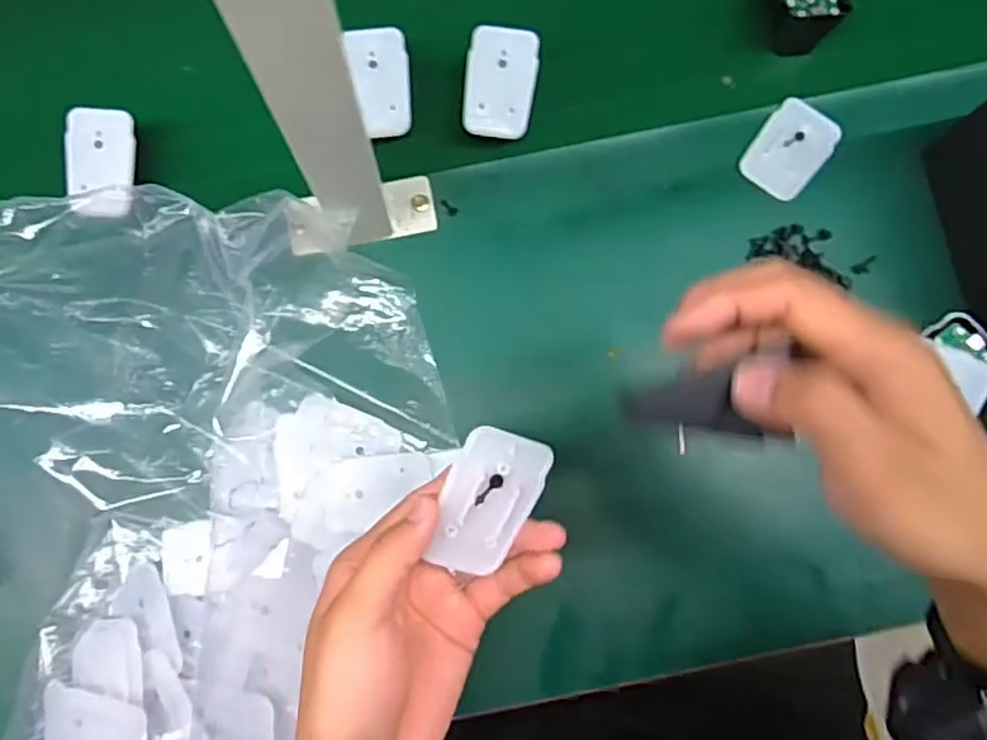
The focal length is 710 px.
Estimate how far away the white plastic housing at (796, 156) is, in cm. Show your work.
Endpoints: (818, 110), (762, 191)
Actual size: about 6.7 cm
Size in the image = sqrt((818 - 762)^2 + (191 - 110)^2) = 98 px
Depth = focal length * actual size / size in the image = 710 * 6.7 / 98 = 48.5 cm
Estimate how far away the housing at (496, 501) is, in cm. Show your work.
Endpoints: (511, 432), (462, 574)
Actual size: about 6.7 cm
Size in the image = sqrt((511 - 462)^2 + (574 - 432)^2) = 150 px
Depth = focal length * actual size / size in the image = 710 * 6.7 / 150 = 31.7 cm
